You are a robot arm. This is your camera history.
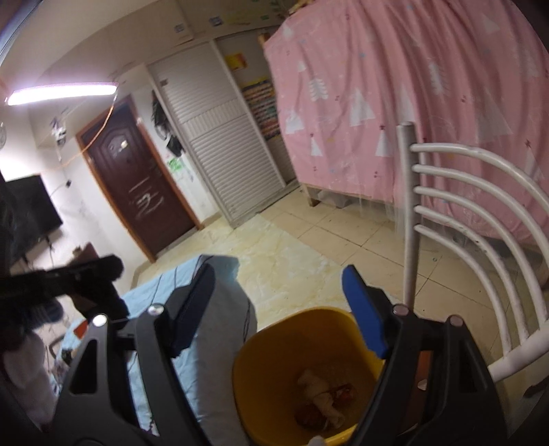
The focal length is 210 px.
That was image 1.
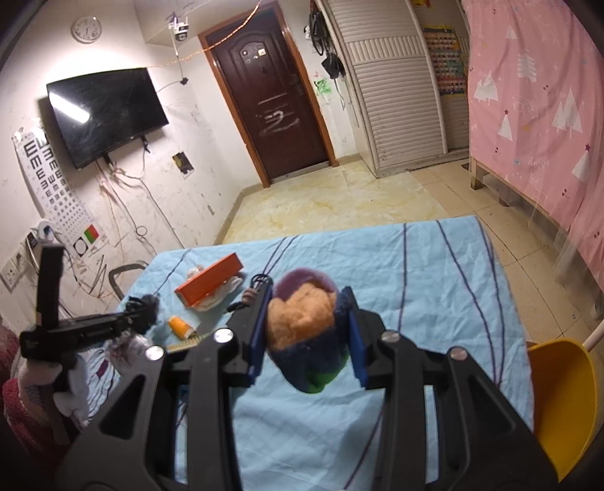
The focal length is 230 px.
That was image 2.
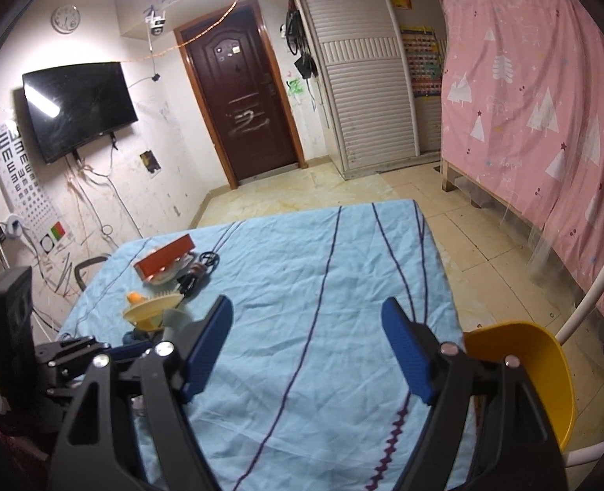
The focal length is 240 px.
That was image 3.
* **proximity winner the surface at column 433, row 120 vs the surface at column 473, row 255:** surface at column 473, row 255
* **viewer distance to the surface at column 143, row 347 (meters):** 0.17
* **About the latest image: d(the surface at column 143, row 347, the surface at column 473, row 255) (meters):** 1.41
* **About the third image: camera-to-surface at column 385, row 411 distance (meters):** 0.12
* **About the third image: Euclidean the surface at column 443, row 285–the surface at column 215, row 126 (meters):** 2.71
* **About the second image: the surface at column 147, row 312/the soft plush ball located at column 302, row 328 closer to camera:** soft plush ball located at column 302, row 328
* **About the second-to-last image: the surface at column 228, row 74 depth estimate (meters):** 1.98
